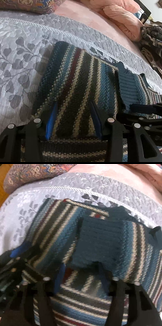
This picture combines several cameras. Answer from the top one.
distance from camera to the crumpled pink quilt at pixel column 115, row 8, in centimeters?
50.7 centimeters
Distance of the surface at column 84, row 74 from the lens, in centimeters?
16.4 centimeters
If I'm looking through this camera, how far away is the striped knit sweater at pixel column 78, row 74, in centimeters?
15.7 centimeters
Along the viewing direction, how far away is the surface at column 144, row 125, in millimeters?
87 millimeters
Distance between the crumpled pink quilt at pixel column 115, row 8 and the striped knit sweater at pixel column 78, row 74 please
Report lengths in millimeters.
716 millimeters
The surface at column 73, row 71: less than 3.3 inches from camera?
no
